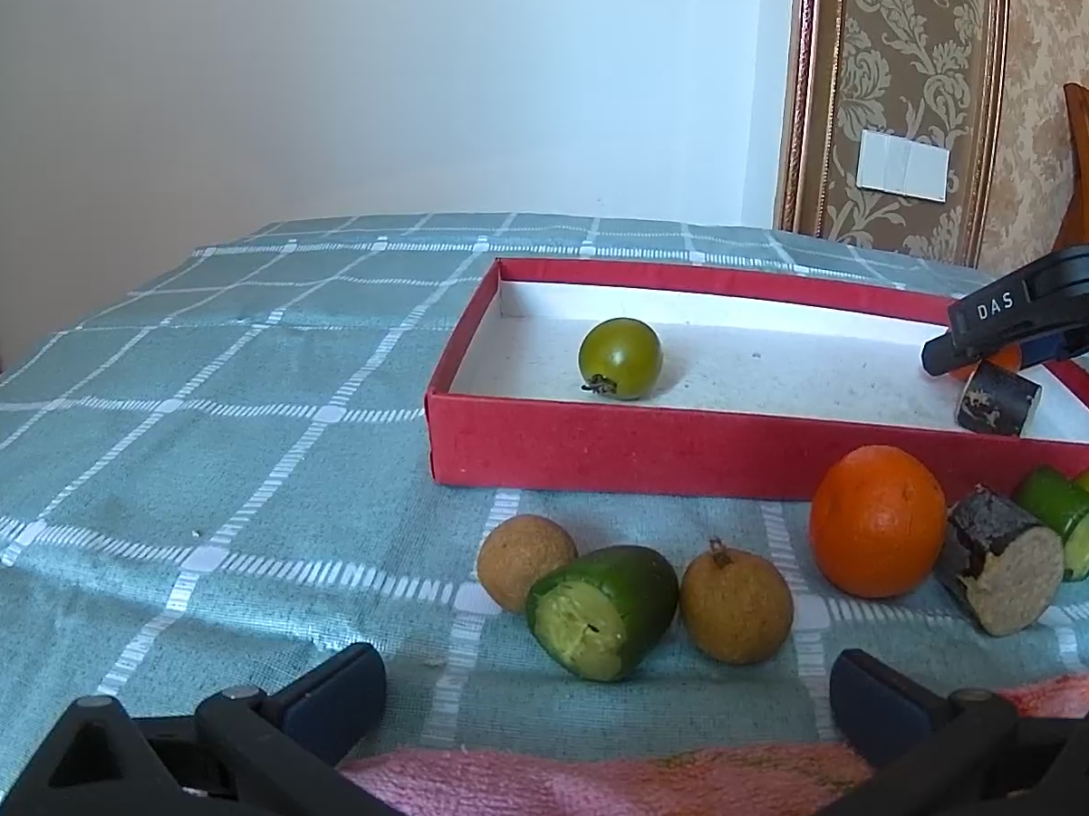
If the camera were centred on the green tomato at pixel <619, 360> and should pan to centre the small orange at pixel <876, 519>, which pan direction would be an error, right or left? left
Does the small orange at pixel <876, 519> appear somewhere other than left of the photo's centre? yes
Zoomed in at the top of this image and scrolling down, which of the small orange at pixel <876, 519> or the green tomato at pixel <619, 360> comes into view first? the green tomato
